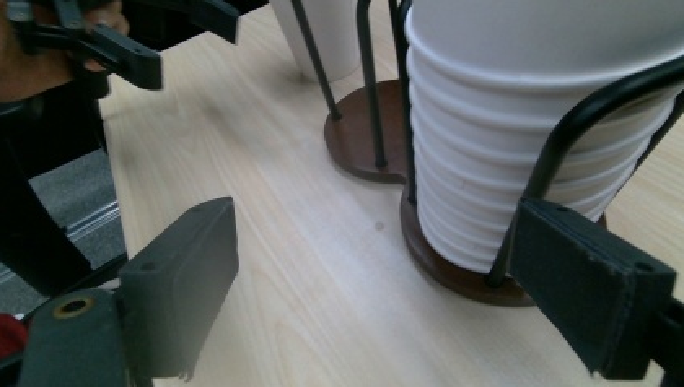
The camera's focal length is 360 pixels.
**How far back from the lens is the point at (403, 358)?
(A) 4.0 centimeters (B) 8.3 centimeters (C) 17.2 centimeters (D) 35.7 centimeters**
C

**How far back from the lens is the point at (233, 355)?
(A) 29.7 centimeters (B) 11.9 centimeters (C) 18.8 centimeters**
C

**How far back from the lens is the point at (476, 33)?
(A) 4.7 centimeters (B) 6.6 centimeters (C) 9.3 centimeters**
C

